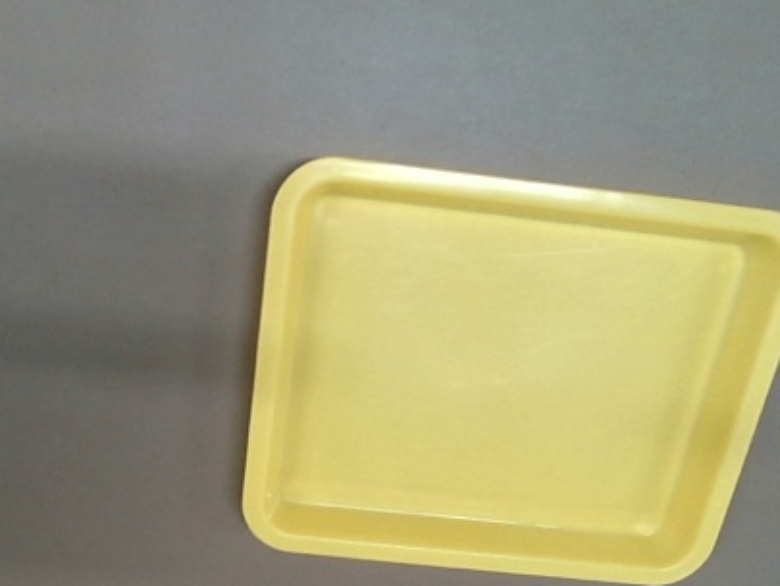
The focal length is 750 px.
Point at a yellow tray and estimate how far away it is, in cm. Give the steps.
Pixel: (515, 372)
Endpoints: (258, 348), (761, 405)
Size in the image = √((761 - 258)² + (405 - 348)²) = 506 px
Real size ≈ 33.1 cm
Distance = focal length × real size / size in the image = 750 × 33.1 / 506 = 49.1 cm
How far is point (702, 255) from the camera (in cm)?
47.7
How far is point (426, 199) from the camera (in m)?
0.456
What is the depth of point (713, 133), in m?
0.452
